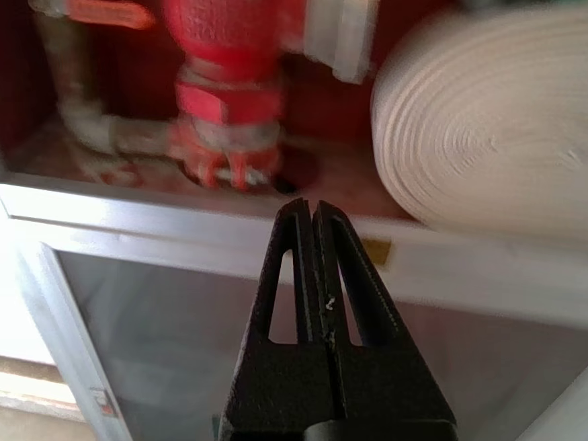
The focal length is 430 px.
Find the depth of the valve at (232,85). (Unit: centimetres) I'd estimate 35.5 centimetres.
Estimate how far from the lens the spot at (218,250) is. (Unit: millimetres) 401 millimetres.
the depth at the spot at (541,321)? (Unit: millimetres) About 409 millimetres from the camera.
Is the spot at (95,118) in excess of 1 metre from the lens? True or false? False.
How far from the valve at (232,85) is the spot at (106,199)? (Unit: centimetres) Close to 15.1 centimetres.
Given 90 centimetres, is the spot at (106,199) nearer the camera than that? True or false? True.
